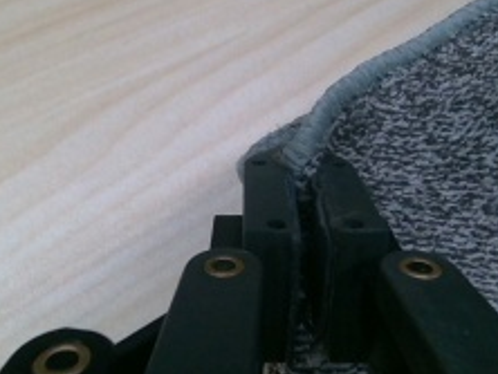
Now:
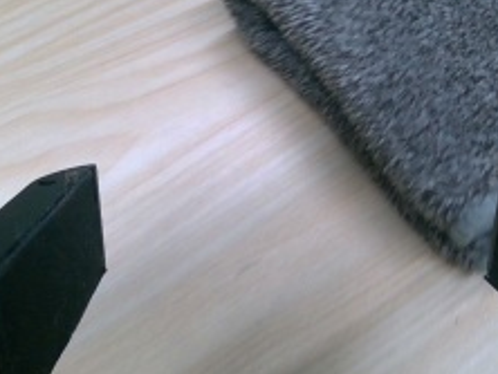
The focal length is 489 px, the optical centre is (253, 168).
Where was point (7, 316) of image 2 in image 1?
on the gripper
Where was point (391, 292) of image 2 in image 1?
out of view
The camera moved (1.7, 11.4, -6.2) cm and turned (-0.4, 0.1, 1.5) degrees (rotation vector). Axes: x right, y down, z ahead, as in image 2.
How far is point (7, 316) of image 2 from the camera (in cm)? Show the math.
Same point in image 1: it moves with the camera, so can't triangulate
Estimated depth ≈ 6.5 cm
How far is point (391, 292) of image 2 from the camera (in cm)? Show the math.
Same point in image 1: out of view, so can't triangulate
Estimated depth ≈ 14.7 cm
